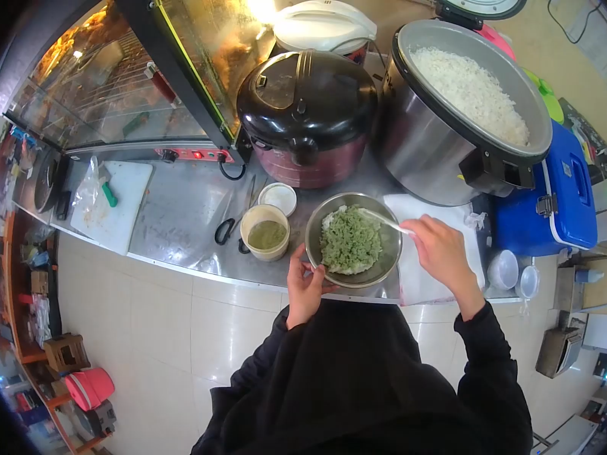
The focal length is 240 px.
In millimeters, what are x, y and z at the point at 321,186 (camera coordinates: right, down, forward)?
(45, -100, 573)

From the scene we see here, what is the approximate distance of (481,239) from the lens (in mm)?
507

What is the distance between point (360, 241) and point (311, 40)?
1.713 feet

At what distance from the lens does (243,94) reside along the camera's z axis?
1.242 feet

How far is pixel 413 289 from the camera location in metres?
0.487

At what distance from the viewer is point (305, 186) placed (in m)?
0.567

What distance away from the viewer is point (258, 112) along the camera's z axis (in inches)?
15.29

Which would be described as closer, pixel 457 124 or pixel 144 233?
pixel 457 124

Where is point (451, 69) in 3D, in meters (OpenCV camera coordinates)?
(0.357, -0.391, 0.391)

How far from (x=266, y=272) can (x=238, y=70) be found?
0.486 meters

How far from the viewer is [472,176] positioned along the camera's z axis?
276mm

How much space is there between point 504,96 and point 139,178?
3.399ft

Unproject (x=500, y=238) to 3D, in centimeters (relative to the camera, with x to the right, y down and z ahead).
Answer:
(53.4, 3.0, 47.3)

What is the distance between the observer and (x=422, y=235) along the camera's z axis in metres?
0.327

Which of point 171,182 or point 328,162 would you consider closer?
point 328,162

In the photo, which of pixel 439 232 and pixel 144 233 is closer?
pixel 439 232

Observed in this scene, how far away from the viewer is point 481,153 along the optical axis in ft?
0.818

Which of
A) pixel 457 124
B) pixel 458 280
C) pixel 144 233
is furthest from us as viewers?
pixel 144 233

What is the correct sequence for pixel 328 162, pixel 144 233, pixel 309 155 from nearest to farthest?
pixel 309 155 < pixel 328 162 < pixel 144 233

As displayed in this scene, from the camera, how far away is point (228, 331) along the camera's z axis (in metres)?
1.547

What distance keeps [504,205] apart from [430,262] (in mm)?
360

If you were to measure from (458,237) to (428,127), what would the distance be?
22.0cm

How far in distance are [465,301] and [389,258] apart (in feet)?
0.661
